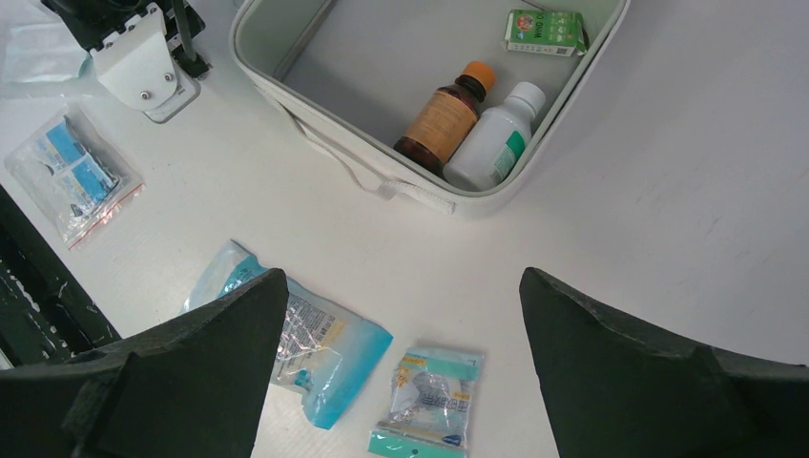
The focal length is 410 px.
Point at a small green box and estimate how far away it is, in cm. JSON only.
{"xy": [543, 32], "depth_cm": 35.4}
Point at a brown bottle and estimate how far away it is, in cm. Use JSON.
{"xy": [439, 129], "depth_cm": 32.6}
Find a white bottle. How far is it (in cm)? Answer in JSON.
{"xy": [479, 167], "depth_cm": 31.7}
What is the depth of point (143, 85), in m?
0.28
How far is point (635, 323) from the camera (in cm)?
9.4
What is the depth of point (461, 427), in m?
0.32
